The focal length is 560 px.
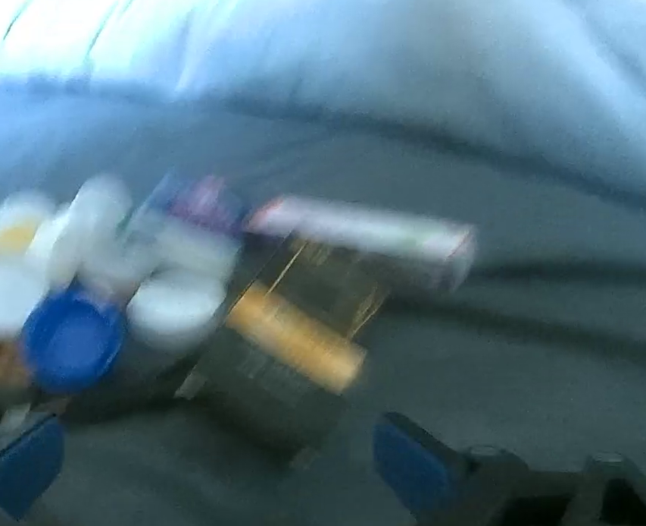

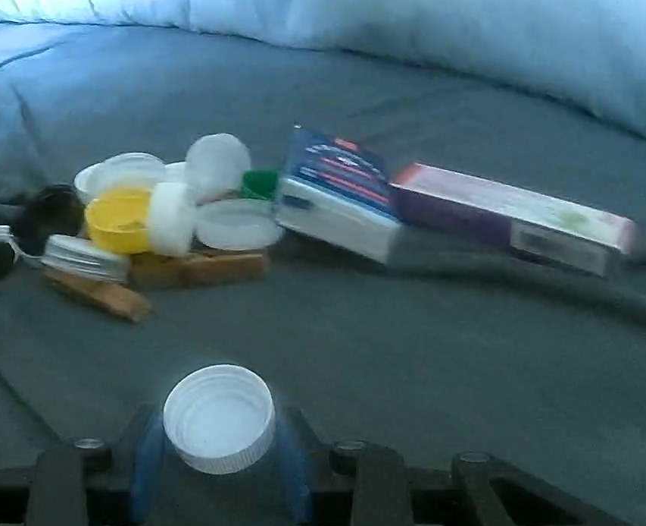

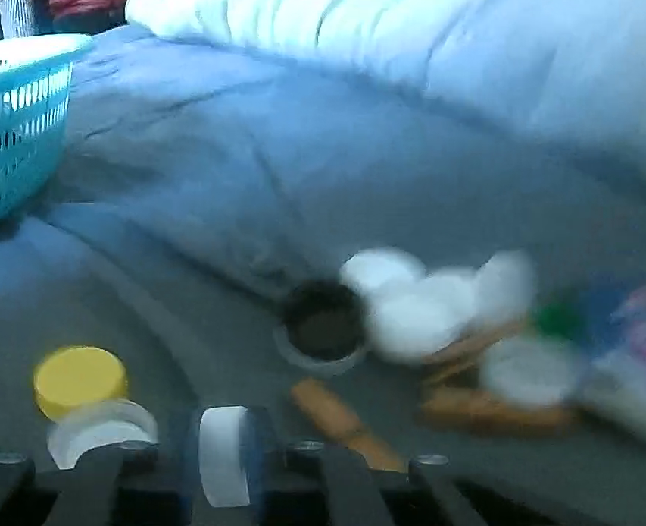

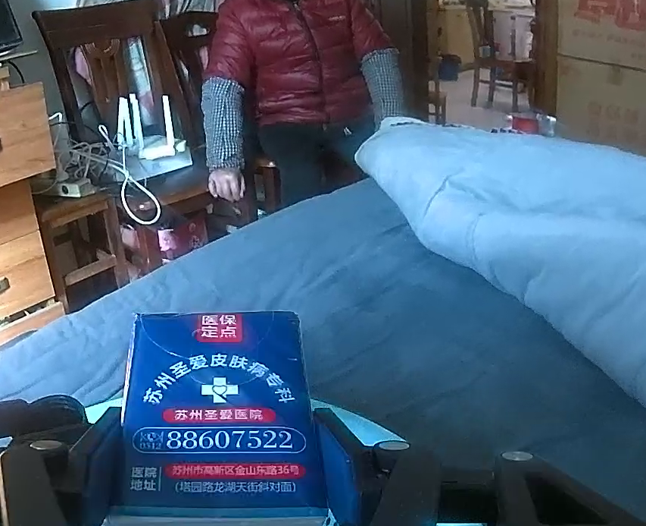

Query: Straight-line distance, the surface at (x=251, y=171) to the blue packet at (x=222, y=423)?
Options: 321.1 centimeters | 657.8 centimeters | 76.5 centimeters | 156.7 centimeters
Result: 156.7 centimeters
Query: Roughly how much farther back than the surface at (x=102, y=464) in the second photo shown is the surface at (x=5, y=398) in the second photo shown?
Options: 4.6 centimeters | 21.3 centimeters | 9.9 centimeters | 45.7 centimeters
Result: 9.9 centimeters
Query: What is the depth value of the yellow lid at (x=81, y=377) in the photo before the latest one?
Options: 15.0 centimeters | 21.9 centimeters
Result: 21.9 centimeters
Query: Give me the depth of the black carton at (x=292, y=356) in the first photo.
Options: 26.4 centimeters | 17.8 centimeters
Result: 17.8 centimeters
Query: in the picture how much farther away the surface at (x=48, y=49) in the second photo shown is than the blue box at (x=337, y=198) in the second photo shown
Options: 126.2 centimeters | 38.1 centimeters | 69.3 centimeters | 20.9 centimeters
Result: 38.1 centimeters
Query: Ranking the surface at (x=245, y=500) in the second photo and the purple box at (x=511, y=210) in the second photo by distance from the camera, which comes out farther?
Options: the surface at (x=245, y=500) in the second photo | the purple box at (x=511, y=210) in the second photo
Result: the purple box at (x=511, y=210) in the second photo
